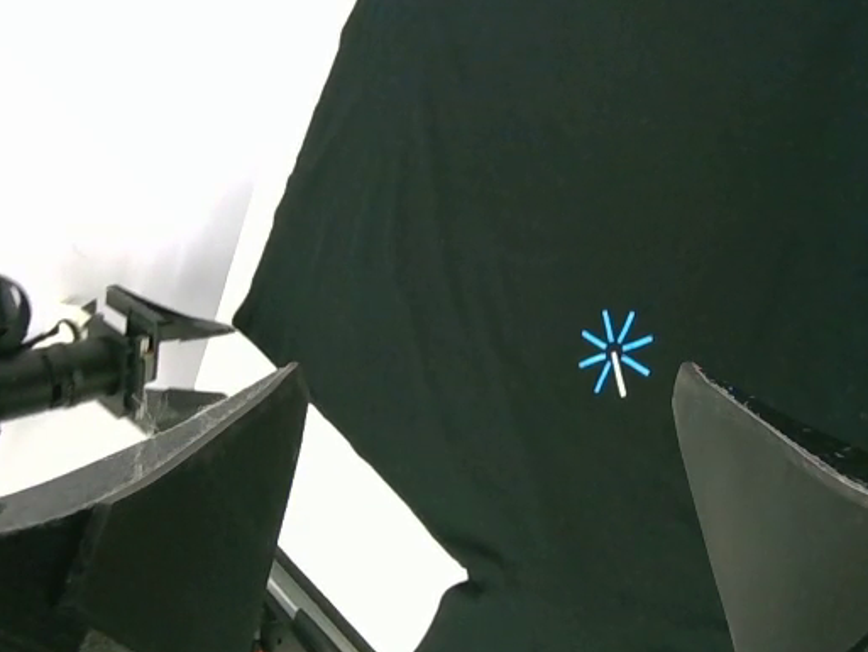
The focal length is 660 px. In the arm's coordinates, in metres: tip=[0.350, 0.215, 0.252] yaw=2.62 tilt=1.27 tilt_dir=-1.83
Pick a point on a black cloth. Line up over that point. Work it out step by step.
Black cloth: pixel (726, 114)
Spot straight below the gripper: (808, 446)
Gap right in the picture ≈ -0.015 m
Gap up in the picture ≈ 0.189 m
Picture right, in the arm's axes = (cos(yaw), sin(yaw)) = (cos(2.62), sin(2.62)) = (-0.867, 0.498)
Picture up, in the arm's axes = (-sin(yaw), cos(yaw)) = (-0.498, -0.867)
Move = gap right × picture right + gap up × picture up = -0.015 × (-0.867, 0.498) + 0.189 × (-0.498, -0.867) = (-0.081, -0.171) m
Goal = tip + move = (0.350, 0.215) + (-0.081, -0.171) = (0.269, 0.044) m
Length of the move = √((-0.081)² + (-0.171)²) = 0.189 m
Lined up before moving (within 0.02 m)? 0.189 ≥ 0.02, so no
